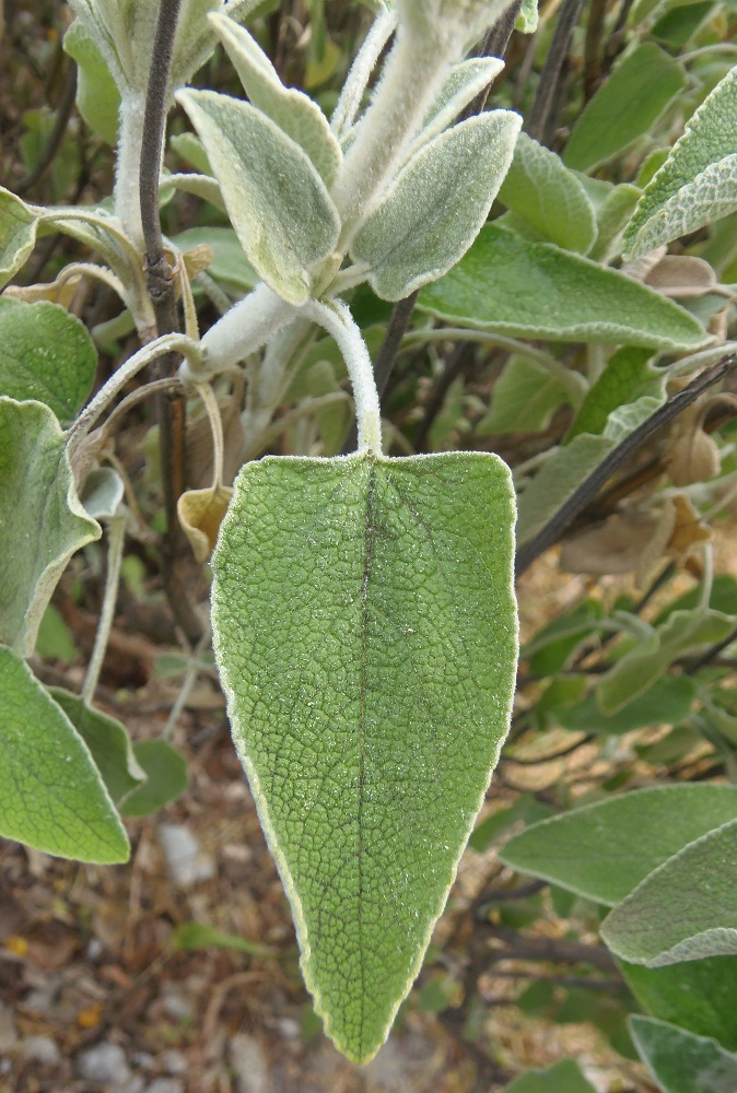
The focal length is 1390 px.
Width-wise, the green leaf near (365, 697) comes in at 3.4 centimeters.
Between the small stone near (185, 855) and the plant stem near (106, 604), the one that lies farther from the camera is the small stone.
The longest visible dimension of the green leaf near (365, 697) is 7.3 centimeters.
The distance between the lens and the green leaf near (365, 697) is 17.0 centimeters.
